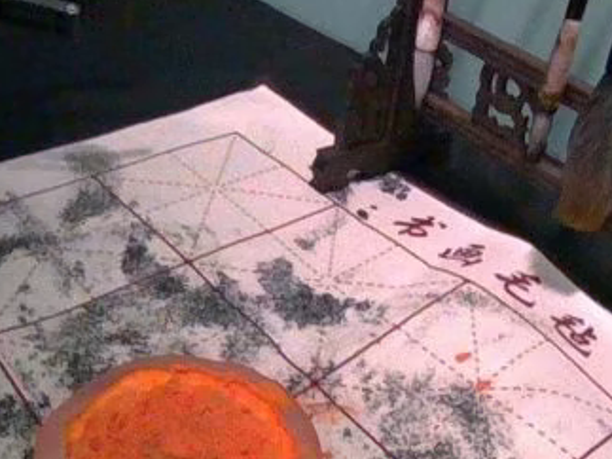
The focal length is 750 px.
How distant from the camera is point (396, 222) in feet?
1.355

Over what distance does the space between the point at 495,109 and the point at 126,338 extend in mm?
211

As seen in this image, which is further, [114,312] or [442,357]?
[114,312]

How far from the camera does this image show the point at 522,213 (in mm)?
427

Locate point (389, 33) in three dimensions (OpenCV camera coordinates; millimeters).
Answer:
(46, -105, 404)

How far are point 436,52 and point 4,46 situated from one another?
13.41 inches

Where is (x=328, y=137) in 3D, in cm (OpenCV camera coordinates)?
(1.6, -5.9, 48.9)

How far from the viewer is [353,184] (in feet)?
1.461

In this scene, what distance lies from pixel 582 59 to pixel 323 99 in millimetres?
180

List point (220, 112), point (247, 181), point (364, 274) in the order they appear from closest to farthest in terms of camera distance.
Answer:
point (364, 274)
point (247, 181)
point (220, 112)

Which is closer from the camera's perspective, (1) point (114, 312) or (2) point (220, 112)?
(1) point (114, 312)

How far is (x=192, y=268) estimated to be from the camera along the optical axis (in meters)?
0.373

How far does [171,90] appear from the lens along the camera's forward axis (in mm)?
532

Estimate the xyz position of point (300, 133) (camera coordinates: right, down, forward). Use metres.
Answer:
(-0.003, -0.062, 0.491)

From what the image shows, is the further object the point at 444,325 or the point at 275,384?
the point at 444,325

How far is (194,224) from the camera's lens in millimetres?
404

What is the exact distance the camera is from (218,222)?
0.405 meters

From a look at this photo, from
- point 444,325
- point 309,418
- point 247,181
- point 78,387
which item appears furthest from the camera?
point 247,181

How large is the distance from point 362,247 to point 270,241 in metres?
0.049

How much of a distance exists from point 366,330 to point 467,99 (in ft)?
0.777

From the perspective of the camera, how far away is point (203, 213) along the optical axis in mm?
413

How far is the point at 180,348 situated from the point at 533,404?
0.152m

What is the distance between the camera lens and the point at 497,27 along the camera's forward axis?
50.3cm
